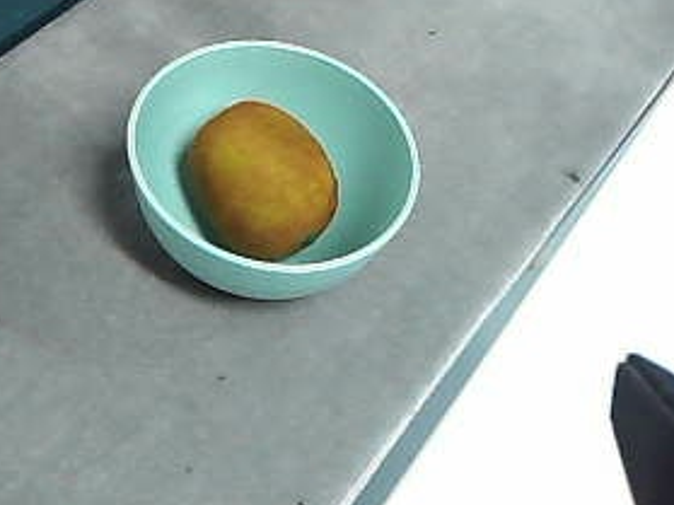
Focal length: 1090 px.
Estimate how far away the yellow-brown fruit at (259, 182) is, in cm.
47.0
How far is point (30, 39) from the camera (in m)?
0.538
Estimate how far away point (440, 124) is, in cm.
53.9
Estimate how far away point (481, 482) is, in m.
0.424
